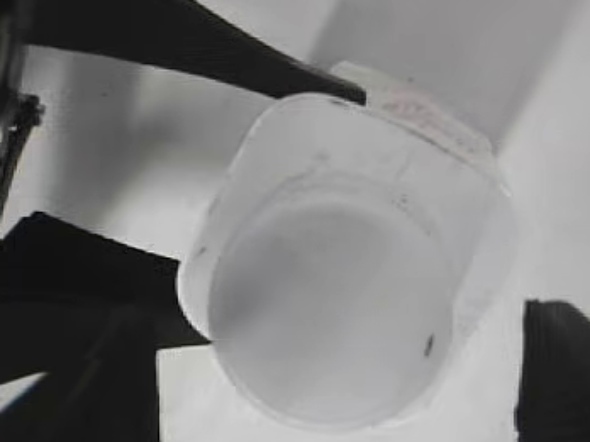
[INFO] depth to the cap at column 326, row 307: 132 millimeters.
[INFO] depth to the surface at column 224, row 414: 281 millimeters.
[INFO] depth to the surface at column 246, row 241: 132 millimeters.
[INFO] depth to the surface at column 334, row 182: 137 millimeters.
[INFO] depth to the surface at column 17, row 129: 202 millimeters.
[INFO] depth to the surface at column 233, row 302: 133 millimeters.
